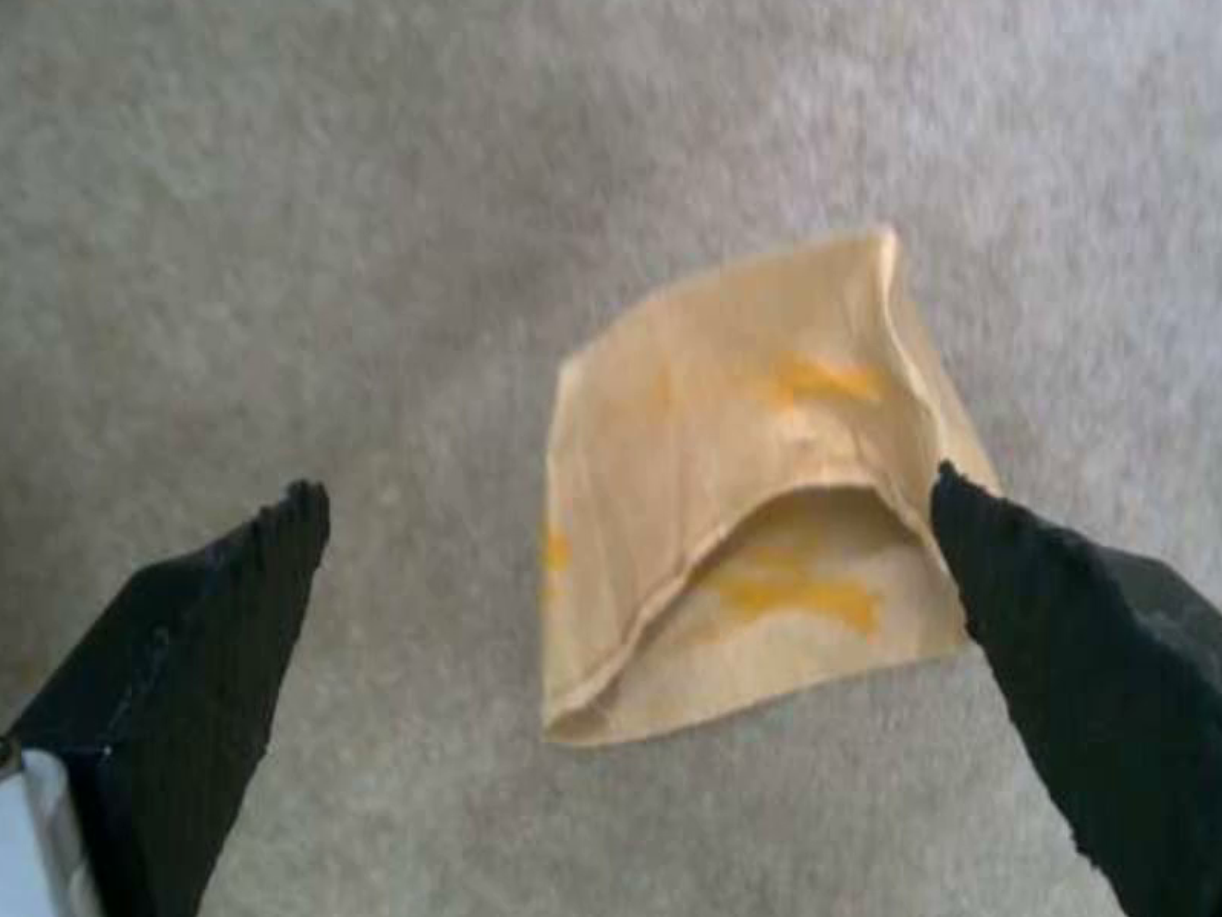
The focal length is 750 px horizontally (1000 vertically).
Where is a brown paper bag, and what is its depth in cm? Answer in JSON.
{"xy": [754, 430], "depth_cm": 25.4}
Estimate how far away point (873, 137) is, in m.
0.315
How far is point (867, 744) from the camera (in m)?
0.278
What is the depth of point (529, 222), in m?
0.336
